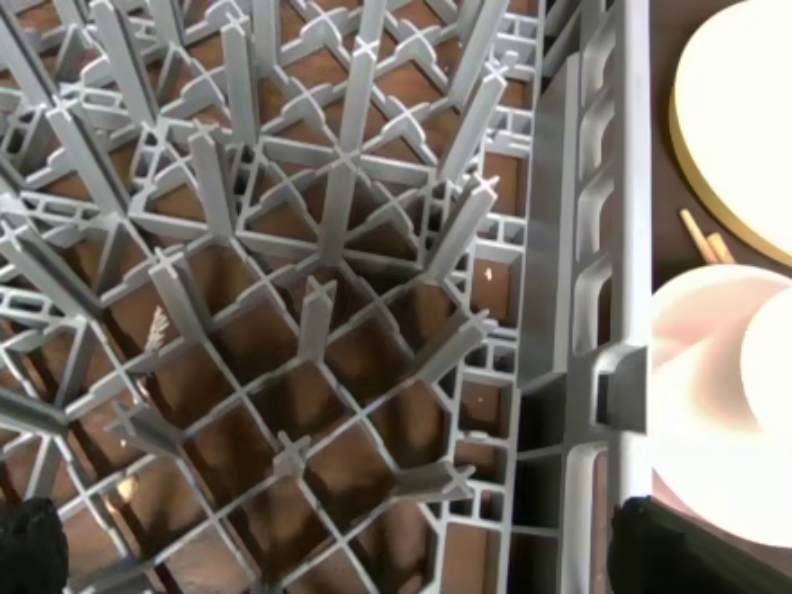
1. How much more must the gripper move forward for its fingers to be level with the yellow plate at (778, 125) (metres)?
That'd be 0.281 m.
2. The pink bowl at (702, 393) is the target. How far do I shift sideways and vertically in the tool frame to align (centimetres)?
The in-plane displacement from the gripper axis to the pink bowl at (702, 393) amounts to 14.6 cm to the right and 5.2 cm down.
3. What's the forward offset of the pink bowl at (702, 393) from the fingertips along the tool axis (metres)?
Roughly 0.123 m ahead of the tips.
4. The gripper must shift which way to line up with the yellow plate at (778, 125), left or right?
It's right for the yellow plate at (778, 125).
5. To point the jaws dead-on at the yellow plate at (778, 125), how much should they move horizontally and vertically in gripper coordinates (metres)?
Move the gripper 0.257 m to the right and 0.029 m up.
